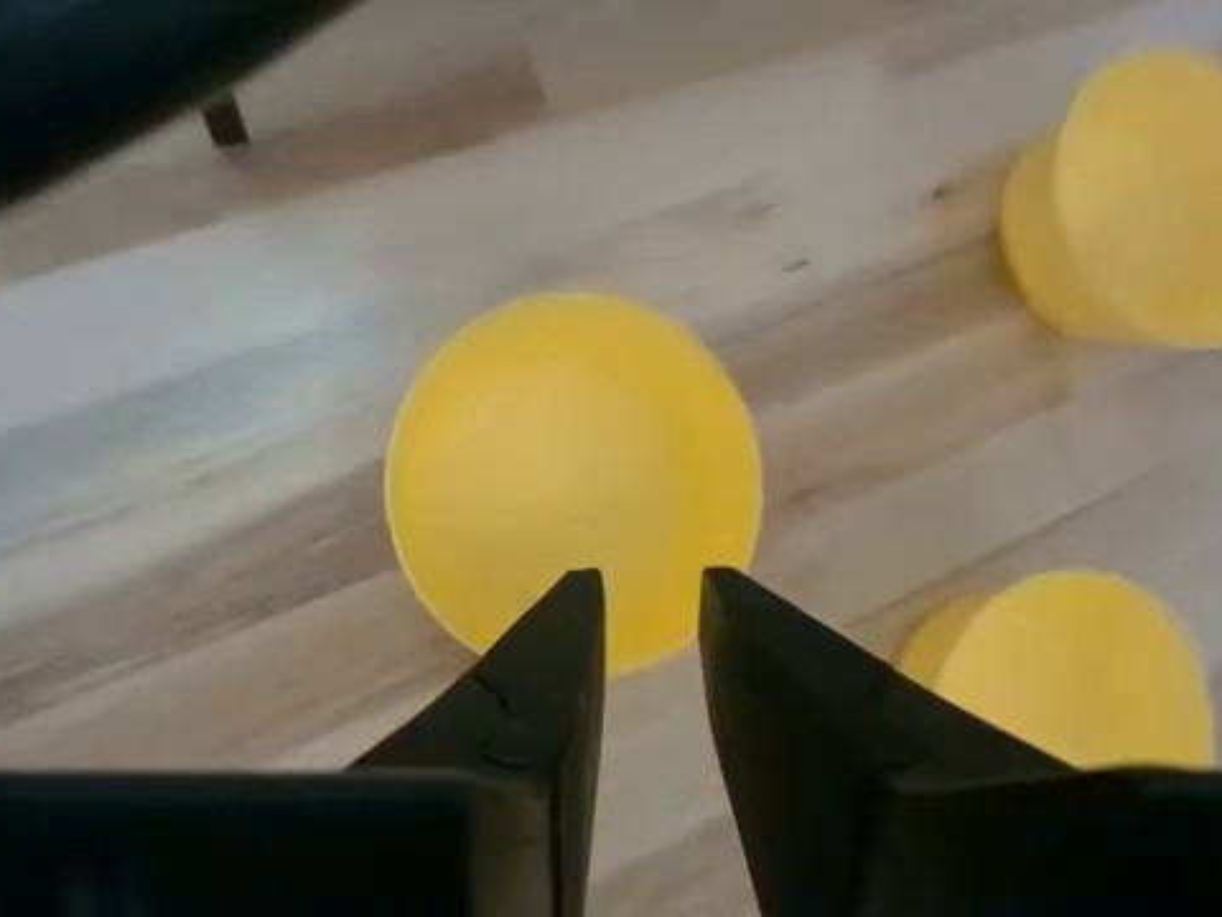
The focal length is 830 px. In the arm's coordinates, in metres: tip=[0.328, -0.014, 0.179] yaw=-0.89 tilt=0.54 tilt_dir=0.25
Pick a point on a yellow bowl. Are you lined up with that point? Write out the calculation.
Yellow bowl: at (574, 444)
Where the gripper would land: (495, 591)
Error right in the image ~ 0.030 m
Error up in the image ~ 0.051 m
Image right, in the arm's axes = (cos(yaw), sin(yaw)) = (cos(-0.89), sin(-0.89)) = (0.629, -0.777)
Image up, in the arm's axes = (-sin(yaw), cos(yaw)) = (0.777, 0.629)
Move = error right * image right + error up * image up = 0.030 * (0.629, -0.777) + 0.051 * (0.777, 0.629) = (0.058, 0.009) m
Goal = tip + move = (0.328, -0.014) + (0.058, 0.009) = (0.386, -0.005) m
Length of the move = sqrt(0.058**2 + 0.009**2) = 0.059 m
Lined up (within 0.02 m)? 0.059 >= 0.02, so no
